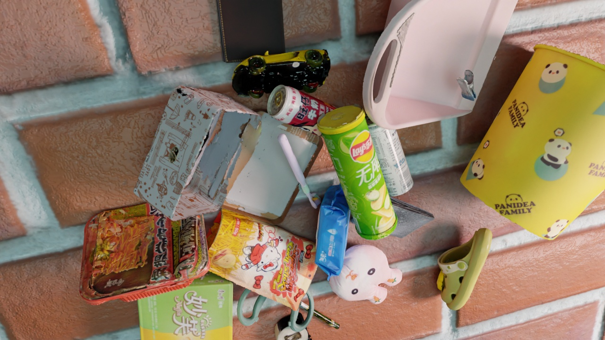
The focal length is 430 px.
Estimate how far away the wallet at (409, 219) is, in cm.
79.3
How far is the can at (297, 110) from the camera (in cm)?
67.4
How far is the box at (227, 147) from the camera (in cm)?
67.4
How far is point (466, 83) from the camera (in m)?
0.678
